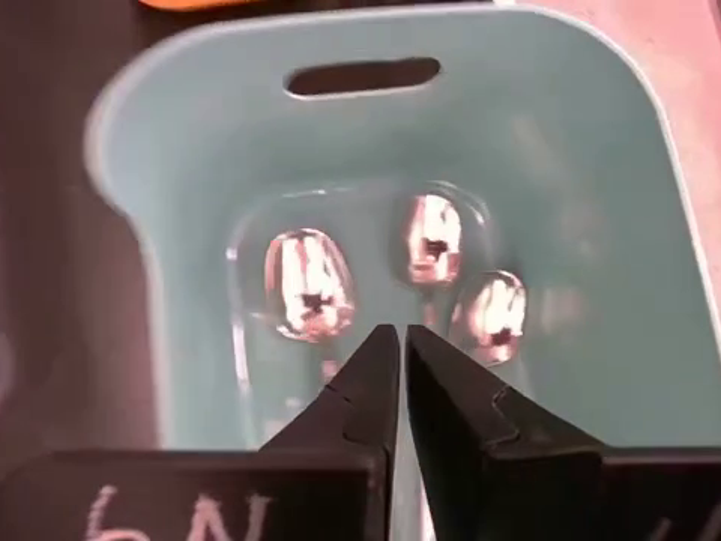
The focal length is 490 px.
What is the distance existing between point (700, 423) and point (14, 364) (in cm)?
30.0

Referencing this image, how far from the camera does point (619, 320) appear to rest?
0.187 metres

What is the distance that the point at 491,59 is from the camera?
17.7cm

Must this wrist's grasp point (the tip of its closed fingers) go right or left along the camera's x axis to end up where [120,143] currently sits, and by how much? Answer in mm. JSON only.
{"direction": "left", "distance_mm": 88}

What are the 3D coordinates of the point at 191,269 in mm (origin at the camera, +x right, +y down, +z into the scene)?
(-77, 0, 223)

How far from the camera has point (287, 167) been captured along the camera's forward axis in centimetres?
24.7

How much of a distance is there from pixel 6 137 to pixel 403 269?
0.227 meters

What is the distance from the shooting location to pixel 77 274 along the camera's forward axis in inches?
10.11

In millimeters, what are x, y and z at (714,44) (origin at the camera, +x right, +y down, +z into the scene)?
(228, -145, 308)

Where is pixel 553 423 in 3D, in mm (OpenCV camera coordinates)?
(26, 20, 64)

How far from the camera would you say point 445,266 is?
0.263m

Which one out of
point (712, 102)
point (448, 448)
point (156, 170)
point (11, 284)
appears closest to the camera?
point (448, 448)

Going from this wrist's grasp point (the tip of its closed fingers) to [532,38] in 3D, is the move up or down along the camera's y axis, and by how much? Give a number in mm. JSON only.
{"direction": "up", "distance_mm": 97}

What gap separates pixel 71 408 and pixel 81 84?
176 millimetres

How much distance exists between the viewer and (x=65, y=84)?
0.271 meters

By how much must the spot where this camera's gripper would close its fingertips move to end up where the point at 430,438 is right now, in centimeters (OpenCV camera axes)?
(0.1, 1.1, -2.6)

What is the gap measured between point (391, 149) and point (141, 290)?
0.150 metres

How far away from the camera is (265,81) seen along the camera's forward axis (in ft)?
0.583

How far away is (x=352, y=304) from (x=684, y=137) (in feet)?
0.746

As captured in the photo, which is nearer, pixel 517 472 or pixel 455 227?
pixel 517 472

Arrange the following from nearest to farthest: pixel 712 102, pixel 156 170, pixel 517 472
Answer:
pixel 517 472
pixel 156 170
pixel 712 102

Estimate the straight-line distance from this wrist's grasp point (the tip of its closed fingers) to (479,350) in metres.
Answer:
0.159

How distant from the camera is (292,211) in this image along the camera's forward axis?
0.269 metres

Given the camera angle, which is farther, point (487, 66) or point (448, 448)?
point (487, 66)

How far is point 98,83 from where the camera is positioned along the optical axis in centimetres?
27.2

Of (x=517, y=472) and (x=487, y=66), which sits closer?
(x=517, y=472)

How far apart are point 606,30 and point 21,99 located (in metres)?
0.347
